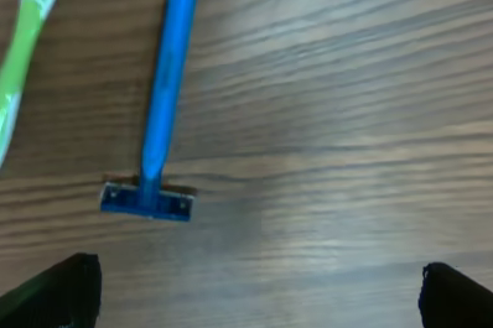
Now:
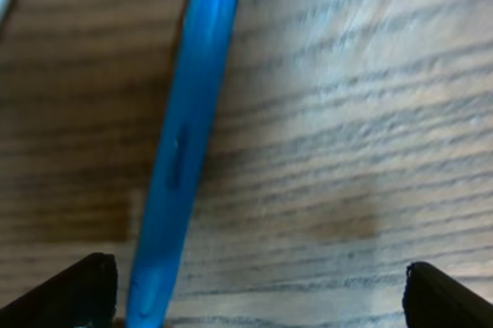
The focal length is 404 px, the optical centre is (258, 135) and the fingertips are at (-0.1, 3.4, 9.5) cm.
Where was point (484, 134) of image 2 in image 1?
[353, 57]
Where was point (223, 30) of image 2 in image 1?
out of view
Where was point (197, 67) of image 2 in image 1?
[177, 21]
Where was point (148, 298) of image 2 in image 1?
[154, 151]
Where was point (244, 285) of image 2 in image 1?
[210, 153]
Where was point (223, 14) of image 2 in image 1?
out of view
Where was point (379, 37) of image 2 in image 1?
out of view
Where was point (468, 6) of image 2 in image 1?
out of view
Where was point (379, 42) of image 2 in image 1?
[286, 2]
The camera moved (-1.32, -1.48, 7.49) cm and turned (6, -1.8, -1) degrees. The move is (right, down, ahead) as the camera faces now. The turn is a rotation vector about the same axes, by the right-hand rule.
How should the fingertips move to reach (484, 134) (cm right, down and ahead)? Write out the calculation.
Match in image 1: (353, 57)
Lens distortion: small
Corrected for the turn = (353, 57) rotated by (-6, 1.8, 1) degrees = (366, 101)
Parallax in x = 366 - 484 = -118 px
Pixels from centre = 366 - 258 = 108 px
Depth = (focal length * move right - pixels from centre * move ahead) / parallax = (404 * (-1.32) - 108 * 7.49) / (-118) = (-533.28 - 808.92) / (-118) = -1342.2 / (-118) = 11.4 cm
Right of the camera = (x - centre x) * depth / focal length = (484 - 258) * 11.4 / 404 = 6.4 cm
Down from the camera = (y - centre y) * depth / focal length = (134 - 135) * 11.4 / 404 = 0.0 cm
Offset = (right, down, depth) - fingertips = (6.4, 0.0, 11.4) - (-0.1, 3.4, 9.5) = (6.5, -3.4, 1.9) cm
Between the fingers? no
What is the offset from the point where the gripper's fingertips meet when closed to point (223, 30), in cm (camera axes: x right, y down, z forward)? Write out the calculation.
Match in image 1: out of view, so can't triangulate
Estimated depth ≈ 9.3 cm
Right of the camera = (x - centre x) * depth / focal length = (223 - 258) * 9.3 / 404 = -0.8 cm
Down from the camera = (y - centre y) * depth / focal length = (30 - 135) * 9.3 / 404 = -2.4 cm
Offset = (right, down, depth) - fingertips = (-0.8, -2.4, 9.3) - (-0.1, 3.4, 9.5) = (-0.7, -5.8, -0.2) cm
Between the fingers? no
